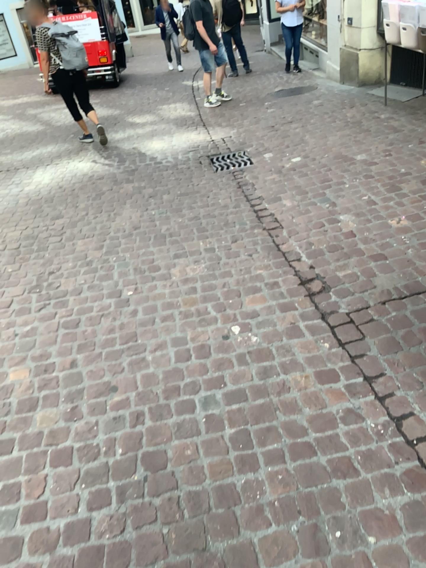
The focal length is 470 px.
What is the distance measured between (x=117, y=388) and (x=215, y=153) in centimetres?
317

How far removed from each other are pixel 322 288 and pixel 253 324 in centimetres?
45

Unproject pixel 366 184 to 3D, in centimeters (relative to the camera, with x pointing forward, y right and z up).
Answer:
(348, 113, 69)

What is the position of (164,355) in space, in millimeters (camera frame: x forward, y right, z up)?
(2205, -222, -358)

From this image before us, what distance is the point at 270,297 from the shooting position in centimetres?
250

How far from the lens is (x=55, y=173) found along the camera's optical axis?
480cm

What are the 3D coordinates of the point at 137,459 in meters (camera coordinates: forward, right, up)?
(1.72, -0.27, -0.66)

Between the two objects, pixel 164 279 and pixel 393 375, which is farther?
pixel 164 279

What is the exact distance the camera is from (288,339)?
220cm

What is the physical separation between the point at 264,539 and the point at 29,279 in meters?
2.13

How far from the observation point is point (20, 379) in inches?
84.8

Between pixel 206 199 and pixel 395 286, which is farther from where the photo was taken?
pixel 206 199

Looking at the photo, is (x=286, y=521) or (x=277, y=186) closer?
(x=286, y=521)

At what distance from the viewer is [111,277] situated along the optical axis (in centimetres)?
285

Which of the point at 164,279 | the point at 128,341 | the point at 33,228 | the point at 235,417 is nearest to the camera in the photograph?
the point at 235,417

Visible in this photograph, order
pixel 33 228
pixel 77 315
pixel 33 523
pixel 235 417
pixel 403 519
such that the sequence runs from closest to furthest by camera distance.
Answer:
pixel 403 519, pixel 33 523, pixel 235 417, pixel 77 315, pixel 33 228

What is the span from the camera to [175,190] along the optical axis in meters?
3.96

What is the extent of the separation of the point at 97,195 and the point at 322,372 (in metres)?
2.75

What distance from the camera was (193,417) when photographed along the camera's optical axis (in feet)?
6.12

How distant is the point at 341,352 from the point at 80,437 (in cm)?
114

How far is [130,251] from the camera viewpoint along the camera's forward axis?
123 inches

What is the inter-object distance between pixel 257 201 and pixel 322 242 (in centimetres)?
82

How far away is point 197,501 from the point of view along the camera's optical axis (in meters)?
1.55
